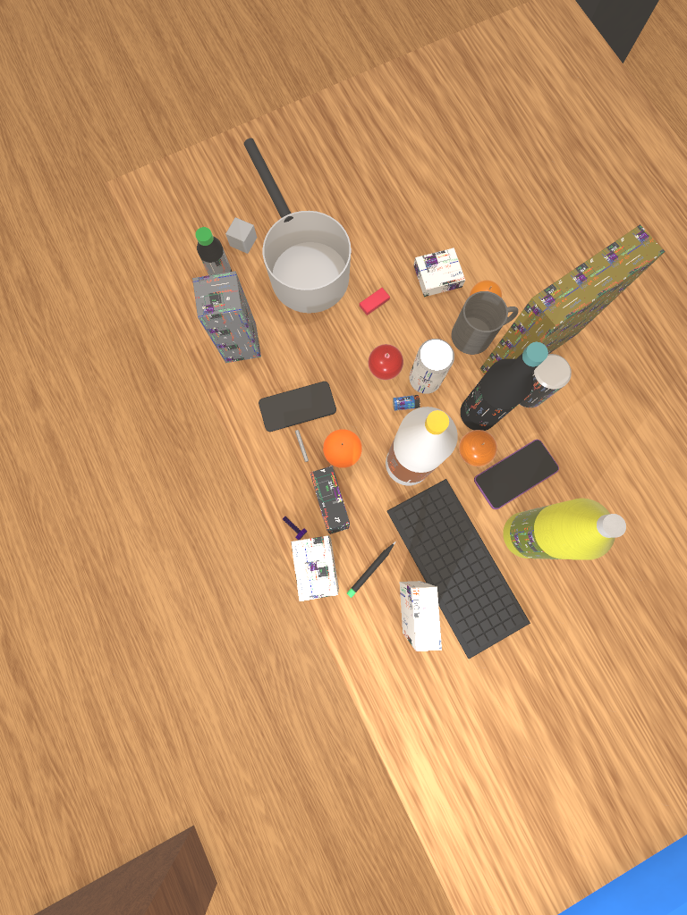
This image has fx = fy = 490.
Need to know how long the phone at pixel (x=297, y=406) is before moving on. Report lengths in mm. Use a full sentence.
The object referred to as the phone at pixel (x=297, y=406) is roughly 143 millimetres long.

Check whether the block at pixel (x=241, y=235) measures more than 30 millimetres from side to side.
Yes.

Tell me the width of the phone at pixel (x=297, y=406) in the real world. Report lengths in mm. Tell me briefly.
Width-wise, the phone at pixel (x=297, y=406) comes in at 71 millimetres.

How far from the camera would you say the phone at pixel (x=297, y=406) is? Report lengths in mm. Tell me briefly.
The depth at the phone at pixel (x=297, y=406) is 977 millimetres.

